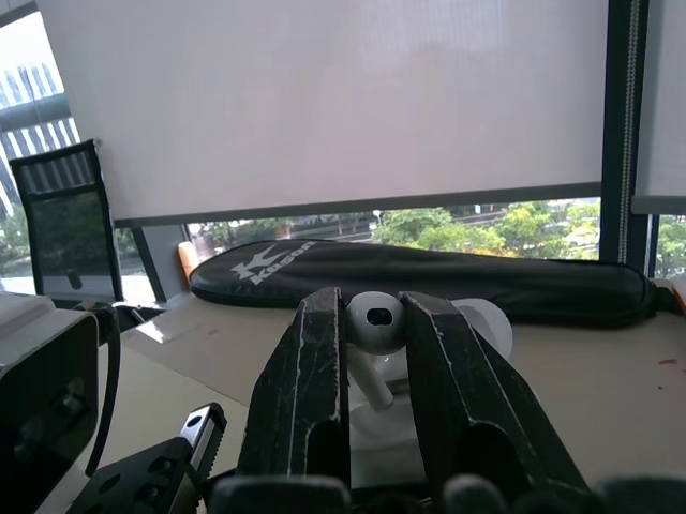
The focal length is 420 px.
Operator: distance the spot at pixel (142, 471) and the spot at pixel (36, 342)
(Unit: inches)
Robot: Around 2.4 inches.
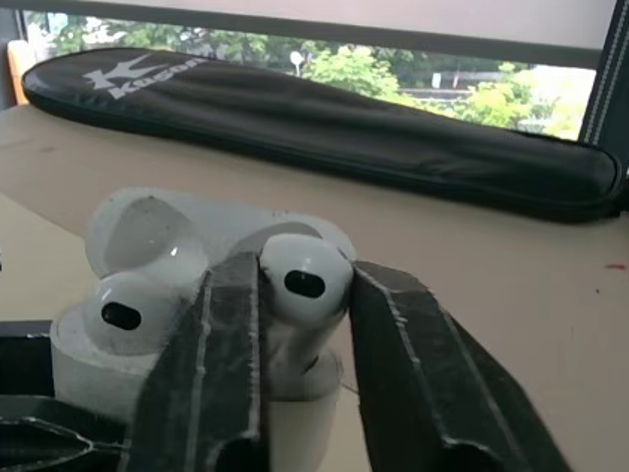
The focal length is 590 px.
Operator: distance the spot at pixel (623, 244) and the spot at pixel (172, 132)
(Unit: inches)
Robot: Around 16.0 inches.
